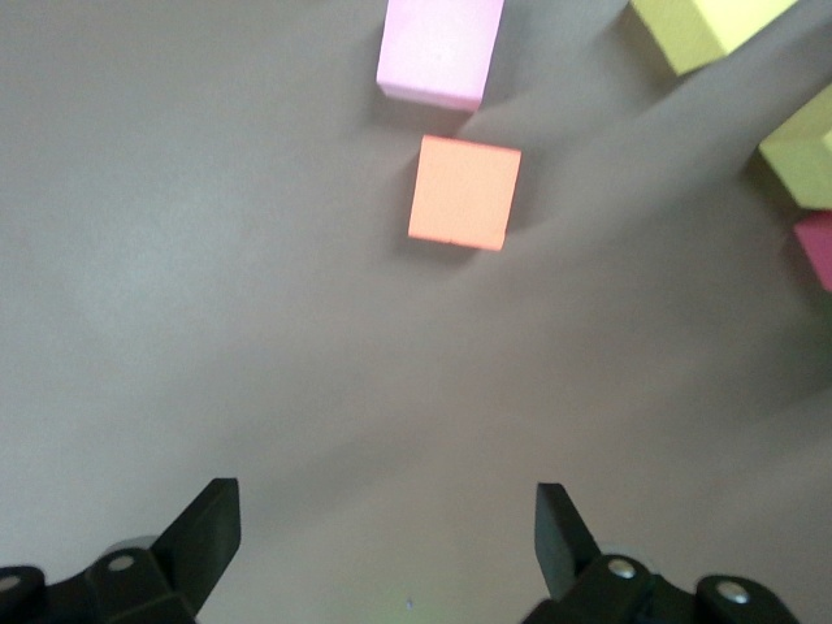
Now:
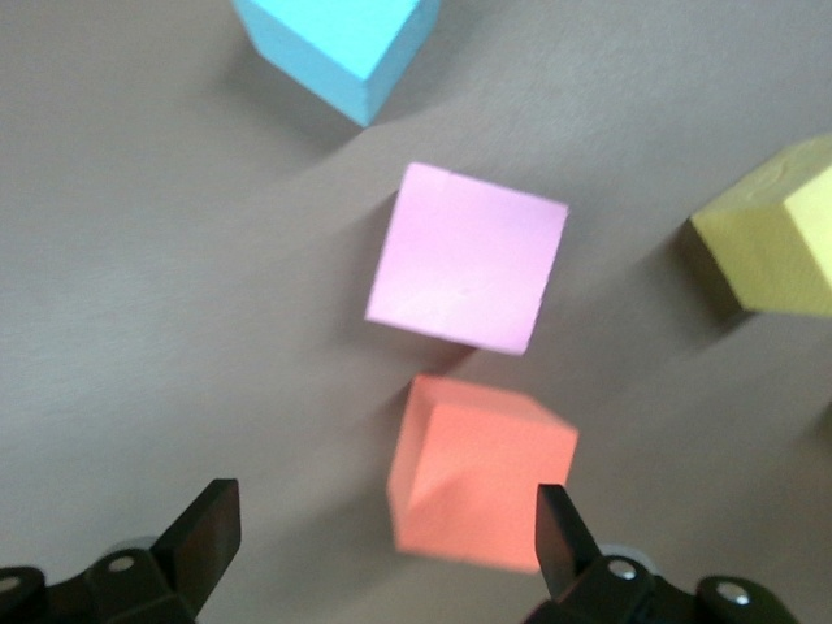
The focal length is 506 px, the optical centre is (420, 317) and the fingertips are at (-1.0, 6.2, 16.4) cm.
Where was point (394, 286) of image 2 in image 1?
[392, 56]
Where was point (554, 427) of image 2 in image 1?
[504, 153]
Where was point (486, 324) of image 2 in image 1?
[452, 77]
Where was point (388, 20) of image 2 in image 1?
out of view
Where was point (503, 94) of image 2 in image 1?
out of view
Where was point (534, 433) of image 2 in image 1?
[491, 156]
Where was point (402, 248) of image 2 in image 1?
[395, 29]
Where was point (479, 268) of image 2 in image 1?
[445, 38]
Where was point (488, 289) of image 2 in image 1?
[452, 52]
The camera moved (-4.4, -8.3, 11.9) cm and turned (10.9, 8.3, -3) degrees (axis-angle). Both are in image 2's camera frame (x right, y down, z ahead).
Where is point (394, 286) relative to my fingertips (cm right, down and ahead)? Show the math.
Match in image 1: (392, 56)
Lens distortion: small
With the camera's turn undone = (392, 56) rotated by (-10.9, -8.3, 3) degrees = (333, 162)
Disparity in y = 162 - 286 = -124 px
Pixels from centre = 162 - 317 = -155 px
Depth = (focal length · move down - pixels from centre · move ahead) / disparity = (506 · (-8.3) - (-155) · 11.9) / (-124) = (-4199.8 - (-1844.5)) / (-124) = -2355.3 / (-124) = 19.0 cm
Right of the camera = (x - centre x) · depth / focal length = (394 - 420) · 19.0 / 506 = -1.0 cm
Down from the camera = (y - centre y) · depth / focal length = (286 - 317) · 19.0 / 506 = -1.2 cm
Offset = (right, down, depth) - fingertips = (-1.0, -1.2, 19.0) - (-1.0, 6.2, 16.4) = (0.0, -7.4, 2.6) cm
Between the fingers? no
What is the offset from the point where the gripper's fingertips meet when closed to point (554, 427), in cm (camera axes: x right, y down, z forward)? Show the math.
Match in image 1: (504, 153)
Lens distortion: small
With the camera's turn undone = (504, 153) rotated by (-10.9, -8.3, 3) degrees = (433, 258)
Disparity in y = 258 - 427 = -169 px
Pixels from centre = 258 - 317 = -59 px
Depth = (focal length · move down - pixels from centre · move ahead) / disparity = (506 · (-8.3) - (-59) · 11.9) / (-169) = (-4199.8 - (-702.1)) / (-169) = -3497.7 / (-169) = 20.7 cm
Right of the camera = (x - centre x) · depth / focal length = (554 - 420) · 20.7 / 506 = 5.5 cm
Down from the camera = (y - centre y) · depth / focal length = (427 - 317) · 20.7 / 506 = 4.5 cm
Offset = (right, down, depth) - fingertips = (5.5, 4.5, 20.7) - (-1.0, 6.2, 16.4) = (6.5, -1.7, 4.3) cm
Between the fingers? no
